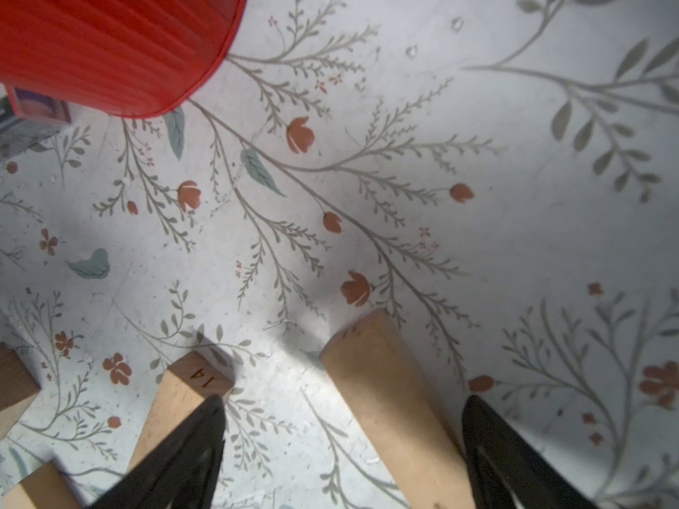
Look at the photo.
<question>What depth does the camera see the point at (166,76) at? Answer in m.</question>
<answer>0.098 m</answer>
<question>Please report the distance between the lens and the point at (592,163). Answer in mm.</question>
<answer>81 mm</answer>
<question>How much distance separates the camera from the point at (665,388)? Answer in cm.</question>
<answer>8.5 cm</answer>
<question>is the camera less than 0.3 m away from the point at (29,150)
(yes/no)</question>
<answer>Yes</answer>
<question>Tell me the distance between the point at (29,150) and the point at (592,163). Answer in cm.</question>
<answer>23.1 cm</answer>
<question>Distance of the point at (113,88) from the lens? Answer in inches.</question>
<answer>3.7 in</answer>
